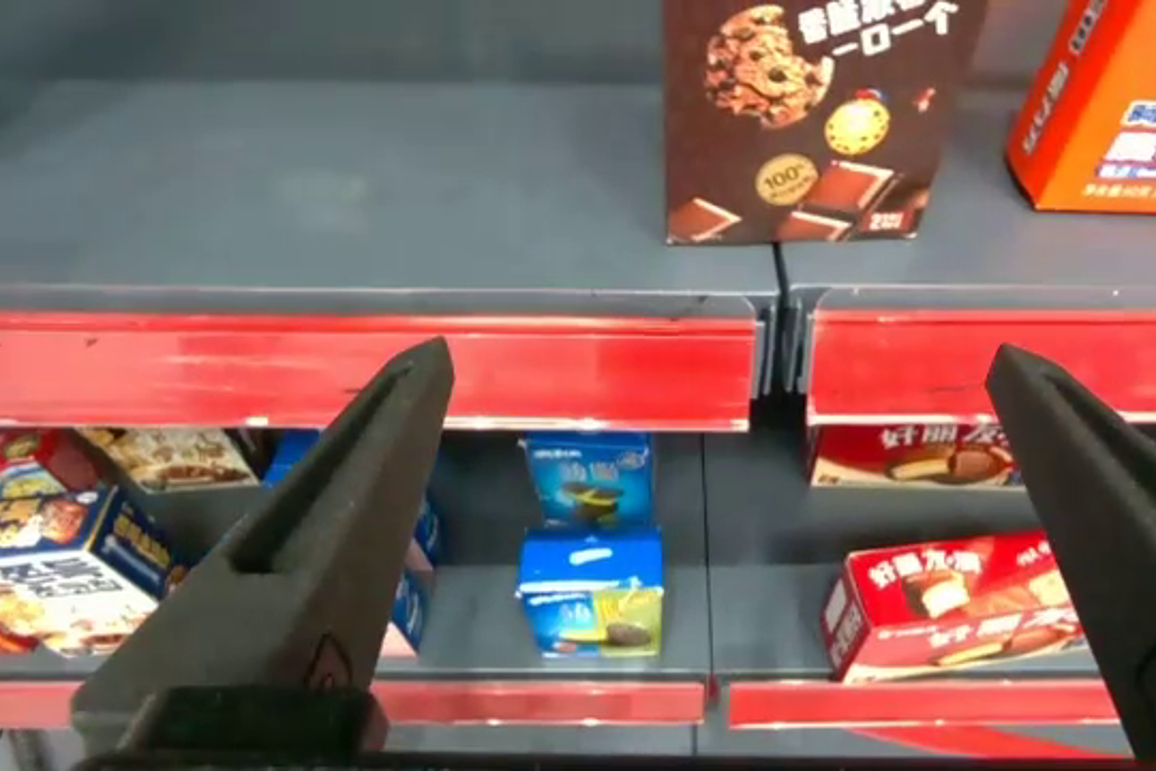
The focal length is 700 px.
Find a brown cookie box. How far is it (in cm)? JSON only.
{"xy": [810, 84], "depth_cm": 19.5}
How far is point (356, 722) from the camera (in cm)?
6.1
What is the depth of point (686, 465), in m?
0.608
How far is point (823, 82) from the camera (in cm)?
19.5
